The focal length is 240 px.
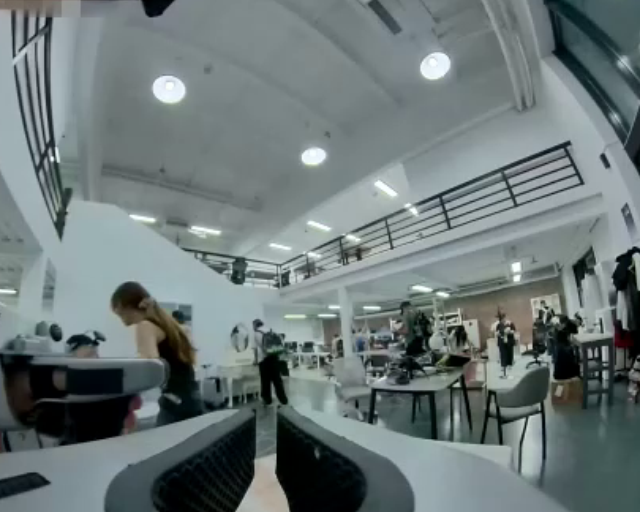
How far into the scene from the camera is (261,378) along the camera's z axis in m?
4.339

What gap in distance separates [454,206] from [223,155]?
19.862ft

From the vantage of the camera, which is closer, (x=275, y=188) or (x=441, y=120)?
(x=441, y=120)

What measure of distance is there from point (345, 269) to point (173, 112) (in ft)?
19.059

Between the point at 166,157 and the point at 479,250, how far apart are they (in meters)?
8.016

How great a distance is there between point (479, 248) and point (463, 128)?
107.82 inches

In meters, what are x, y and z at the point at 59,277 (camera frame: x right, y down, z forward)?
(-4.112, 0.170, 2.428)

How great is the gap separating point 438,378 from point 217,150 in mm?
7167

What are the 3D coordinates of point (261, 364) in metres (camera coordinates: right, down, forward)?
(-1.120, 2.169, 4.365)

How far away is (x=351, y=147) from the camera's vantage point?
263.57 inches

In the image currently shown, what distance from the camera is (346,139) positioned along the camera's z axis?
6.801 metres

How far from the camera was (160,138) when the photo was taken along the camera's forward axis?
5.295m

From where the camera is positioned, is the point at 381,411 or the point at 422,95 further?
the point at 422,95

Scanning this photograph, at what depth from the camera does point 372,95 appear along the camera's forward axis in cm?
552.7

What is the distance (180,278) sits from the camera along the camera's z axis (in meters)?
3.996

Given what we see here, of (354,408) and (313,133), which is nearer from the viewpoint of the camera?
(354,408)

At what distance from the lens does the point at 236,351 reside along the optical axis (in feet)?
15.041

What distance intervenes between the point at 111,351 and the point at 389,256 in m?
5.694

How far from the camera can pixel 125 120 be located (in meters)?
4.453

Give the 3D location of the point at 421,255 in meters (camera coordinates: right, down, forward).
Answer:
(2.101, -0.049, 5.010)

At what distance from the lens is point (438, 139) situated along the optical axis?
5277 mm

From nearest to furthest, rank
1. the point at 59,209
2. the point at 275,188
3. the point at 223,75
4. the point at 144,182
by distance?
1. the point at 59,209
2. the point at 223,75
3. the point at 144,182
4. the point at 275,188

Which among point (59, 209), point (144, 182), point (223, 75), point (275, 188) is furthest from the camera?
point (275, 188)
